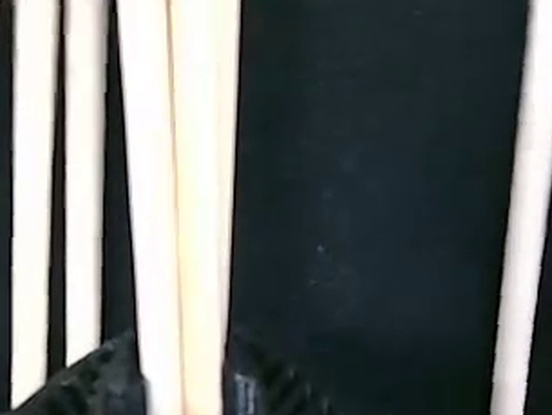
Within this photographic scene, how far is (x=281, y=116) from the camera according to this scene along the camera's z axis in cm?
13.6

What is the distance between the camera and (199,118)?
4.83 inches

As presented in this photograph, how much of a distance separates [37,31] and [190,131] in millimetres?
29

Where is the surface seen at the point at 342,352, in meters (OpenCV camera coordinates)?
(0.012, 0.026, 0.149)

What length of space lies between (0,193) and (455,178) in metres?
0.076

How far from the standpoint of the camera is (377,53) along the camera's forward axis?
13.4 centimetres

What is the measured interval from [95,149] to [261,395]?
0.049 meters

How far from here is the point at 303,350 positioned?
0.149 metres

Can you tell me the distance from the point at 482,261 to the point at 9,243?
82 millimetres

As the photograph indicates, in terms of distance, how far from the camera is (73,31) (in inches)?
4.99

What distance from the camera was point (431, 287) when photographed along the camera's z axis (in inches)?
5.75

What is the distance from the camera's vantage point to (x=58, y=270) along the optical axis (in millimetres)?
141

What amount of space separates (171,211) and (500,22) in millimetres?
60

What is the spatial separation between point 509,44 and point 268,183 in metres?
0.044

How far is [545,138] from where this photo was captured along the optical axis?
0.458ft

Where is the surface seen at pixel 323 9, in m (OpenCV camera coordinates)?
(0.007, -0.031, 0.131)

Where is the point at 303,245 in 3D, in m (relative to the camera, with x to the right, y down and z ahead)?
(0.005, 0.007, 0.143)

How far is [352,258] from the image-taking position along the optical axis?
0.144 meters
